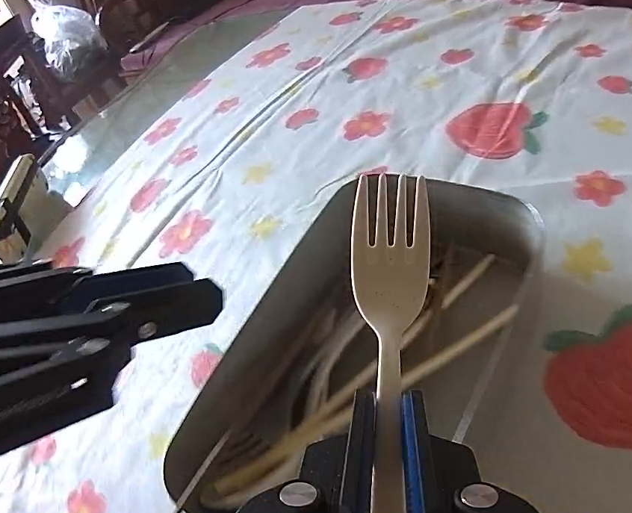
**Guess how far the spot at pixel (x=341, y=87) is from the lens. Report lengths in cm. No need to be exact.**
46 centimeters

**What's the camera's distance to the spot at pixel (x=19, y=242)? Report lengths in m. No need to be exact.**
0.52 meters

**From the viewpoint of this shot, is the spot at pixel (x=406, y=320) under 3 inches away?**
No

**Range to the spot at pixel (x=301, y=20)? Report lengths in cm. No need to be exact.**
67 centimeters

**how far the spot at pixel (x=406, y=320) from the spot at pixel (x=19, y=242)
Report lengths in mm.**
570 millimeters

